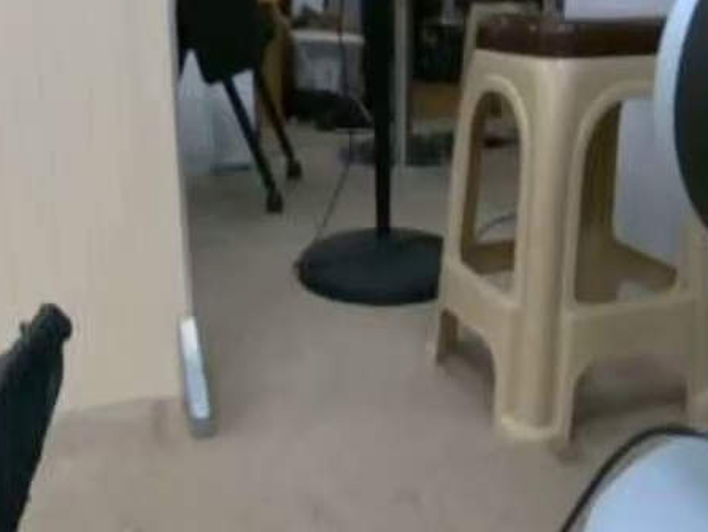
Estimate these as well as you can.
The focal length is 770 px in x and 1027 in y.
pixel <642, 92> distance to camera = 3.6 feet
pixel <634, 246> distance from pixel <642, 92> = 1.4 feet
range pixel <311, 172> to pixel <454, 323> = 4.7 feet
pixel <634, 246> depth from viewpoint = 4.9 feet
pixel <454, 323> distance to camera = 4.6 feet
